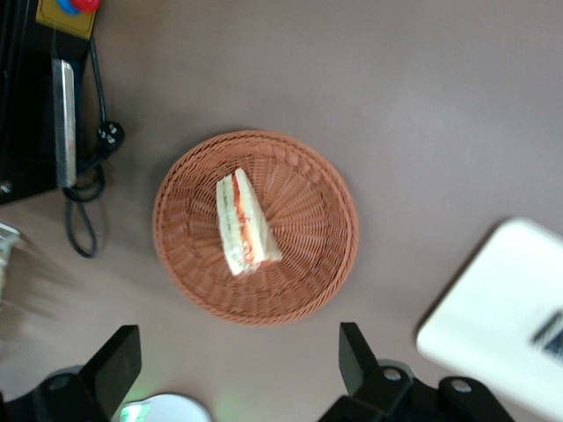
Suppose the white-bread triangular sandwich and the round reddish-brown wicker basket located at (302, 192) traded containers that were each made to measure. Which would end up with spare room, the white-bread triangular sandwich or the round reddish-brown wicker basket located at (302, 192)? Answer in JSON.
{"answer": "the white-bread triangular sandwich"}

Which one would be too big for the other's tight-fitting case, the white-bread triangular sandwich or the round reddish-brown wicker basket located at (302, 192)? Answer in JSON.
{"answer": "the round reddish-brown wicker basket"}

